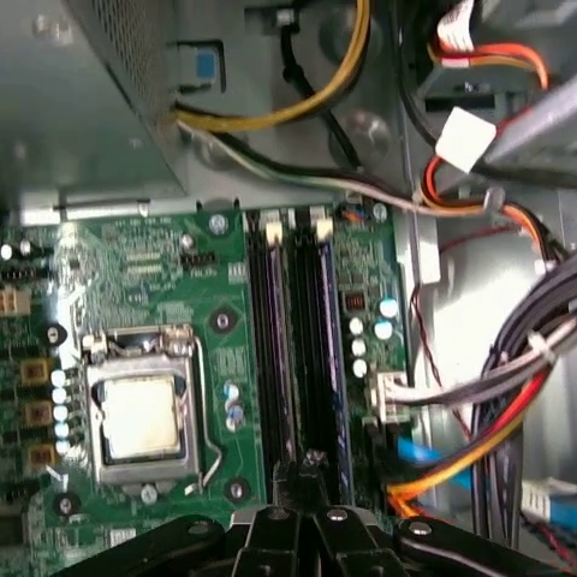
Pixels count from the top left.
**Question:** If you stood in front of the camera looking at it, would the CPU socket be on your left?
**Answer:** No.

**Question:** With pixel columns counted from the left edge, is the centre column minus the CPU socket's column positive or negative?
**Answer:** Positive.

